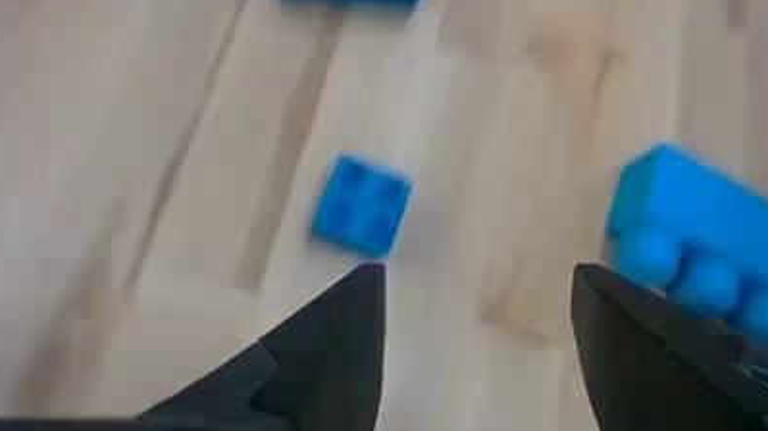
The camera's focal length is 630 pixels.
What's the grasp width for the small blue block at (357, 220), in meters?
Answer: 0.032 meters
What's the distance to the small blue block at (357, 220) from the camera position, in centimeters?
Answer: 23.8 centimeters
